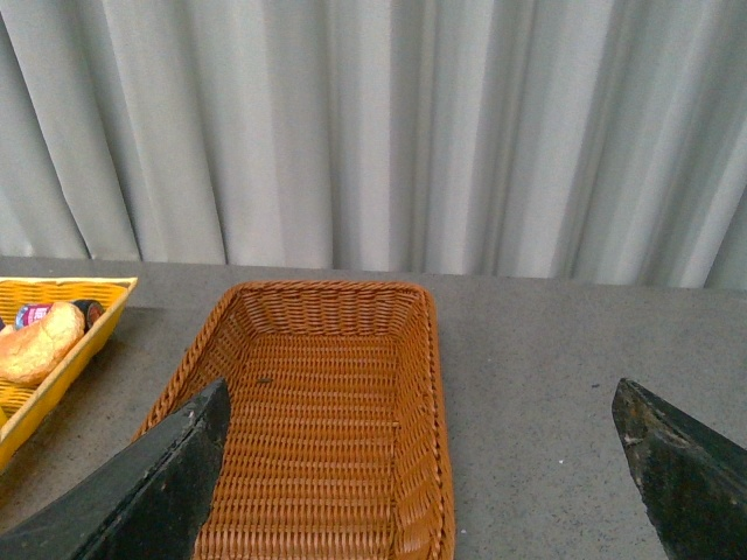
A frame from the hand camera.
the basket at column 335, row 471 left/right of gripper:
left
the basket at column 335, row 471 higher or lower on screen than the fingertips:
lower
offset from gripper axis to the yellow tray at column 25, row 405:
0.317 m to the left; 0.225 m down
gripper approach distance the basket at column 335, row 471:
0.186 m
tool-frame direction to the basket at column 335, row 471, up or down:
down
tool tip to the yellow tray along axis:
0.222 m
